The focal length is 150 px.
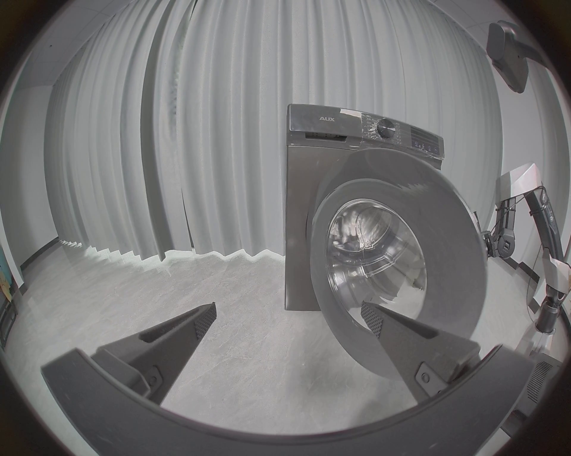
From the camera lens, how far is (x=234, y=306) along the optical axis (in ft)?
2.372

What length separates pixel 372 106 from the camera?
0.727 m

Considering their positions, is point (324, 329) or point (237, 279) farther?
point (237, 279)

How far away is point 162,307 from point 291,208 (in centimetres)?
86.7

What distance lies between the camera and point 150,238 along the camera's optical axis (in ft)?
2.940

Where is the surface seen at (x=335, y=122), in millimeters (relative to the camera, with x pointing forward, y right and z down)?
(373, 143, -298)

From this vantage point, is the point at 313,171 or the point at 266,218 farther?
the point at 266,218

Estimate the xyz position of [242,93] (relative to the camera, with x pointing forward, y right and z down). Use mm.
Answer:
(724, -252, -802)

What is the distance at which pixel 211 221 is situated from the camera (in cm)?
102.0

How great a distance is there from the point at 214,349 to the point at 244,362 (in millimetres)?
139

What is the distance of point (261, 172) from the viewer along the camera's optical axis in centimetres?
91.5

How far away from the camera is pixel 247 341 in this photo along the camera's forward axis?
55.8 centimetres

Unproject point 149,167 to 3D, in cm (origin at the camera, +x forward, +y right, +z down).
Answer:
(78.2, -90.1, -40.3)

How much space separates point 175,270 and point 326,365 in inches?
42.41

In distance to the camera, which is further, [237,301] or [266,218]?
[266,218]

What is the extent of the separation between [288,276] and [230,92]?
1.105m

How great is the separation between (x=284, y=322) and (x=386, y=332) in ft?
2.316

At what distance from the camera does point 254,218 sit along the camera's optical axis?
1010 millimetres

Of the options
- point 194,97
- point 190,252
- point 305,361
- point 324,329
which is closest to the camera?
point 305,361

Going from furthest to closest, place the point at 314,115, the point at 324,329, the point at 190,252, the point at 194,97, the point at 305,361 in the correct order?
the point at 190,252, the point at 194,97, the point at 324,329, the point at 305,361, the point at 314,115

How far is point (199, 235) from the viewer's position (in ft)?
3.425

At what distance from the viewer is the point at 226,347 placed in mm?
520

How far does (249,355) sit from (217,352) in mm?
134
